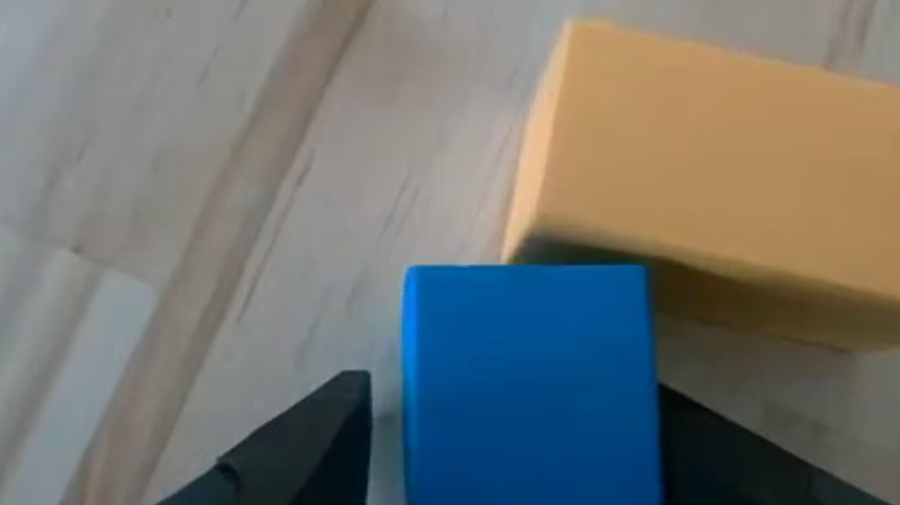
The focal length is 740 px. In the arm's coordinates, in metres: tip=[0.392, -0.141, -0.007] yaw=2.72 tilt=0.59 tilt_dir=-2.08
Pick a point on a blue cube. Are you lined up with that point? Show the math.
Blue cube: pixel (528, 394)
Where the gripper would land: (505, 410)
Error right in the picture: about -0.001 m
Error up in the picture: about 0.001 m
Picture right, in the arm's axes = (cos(yaw), sin(yaw)) = (cos(2.72), sin(2.72)) = (-0.912, 0.409)
Picture up, in the arm's axes = (-sin(yaw), cos(yaw)) = (-0.409, -0.912)
Move = error right * picture right + error up * picture up = -0.001 * (-0.912, 0.409) + 0.001 * (-0.409, -0.912) = (0.001, -0.001) m
New position = tip + move = (0.392, -0.141) + (0.001, -0.001) = (0.393, -0.142) m
Distance to move = sqrt(0.001^2 + (-0.001)^2) = 0.001 m
Lined up (within 0.02 m)? 0.001 < 0.02, so yes
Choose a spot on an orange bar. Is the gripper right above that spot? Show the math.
Orange bar: pixel (775, 183)
Where the gripper would land: (505, 410)
Error right in the picture: about 0.030 m
Error up in the picture: about 0.026 m
Picture right, in the arm's axes = (cos(yaw), sin(yaw)) = (cos(2.72), sin(2.72)) = (-0.912, 0.409)
Picture up, in the arm's axes = (-sin(yaw), cos(yaw)) = (-0.409, -0.912)
Move = error right * picture right + error up * picture up = 0.030 * (-0.912, 0.409) + 0.026 * (-0.409, -0.912) = (-0.038, -0.011) m
New position = tip + move = (0.392, -0.141) + (-0.038, -0.011) = (0.354, -0.152) m
Distance to move = sqrt((-0.038)^2 + (-0.011)^2) = 0.040 m
Lined up (within 0.02 m)? 0.040 >= 0.02, so no
